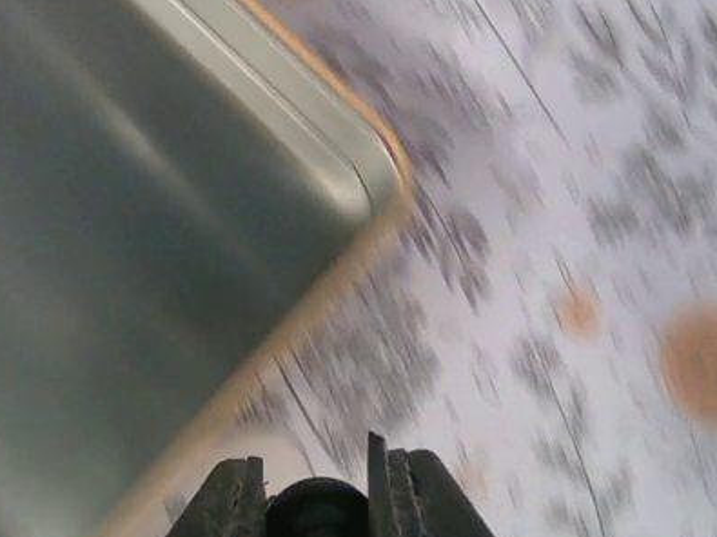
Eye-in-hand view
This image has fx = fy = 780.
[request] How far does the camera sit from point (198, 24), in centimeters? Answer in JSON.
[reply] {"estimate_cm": 24.5}
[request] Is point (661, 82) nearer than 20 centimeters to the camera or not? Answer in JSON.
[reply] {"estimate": false}
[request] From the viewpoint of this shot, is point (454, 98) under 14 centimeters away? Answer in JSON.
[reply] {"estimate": false}
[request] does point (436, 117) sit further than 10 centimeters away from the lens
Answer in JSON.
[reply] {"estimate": true}
